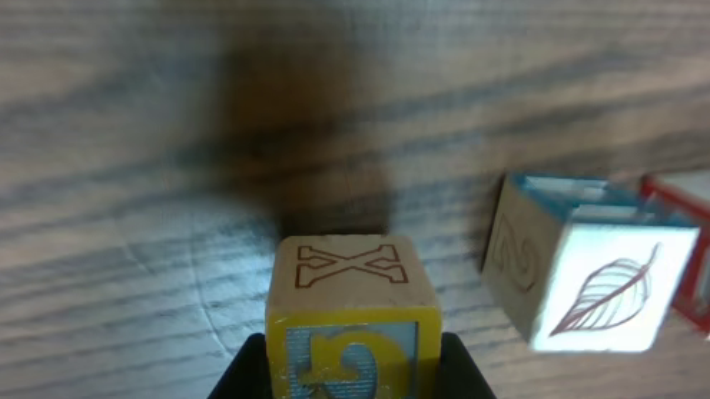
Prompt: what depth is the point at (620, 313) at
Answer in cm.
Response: I'd say 10cm.

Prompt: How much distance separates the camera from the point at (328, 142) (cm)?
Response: Its depth is about 11cm.

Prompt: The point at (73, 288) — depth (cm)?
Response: 11cm from the camera.

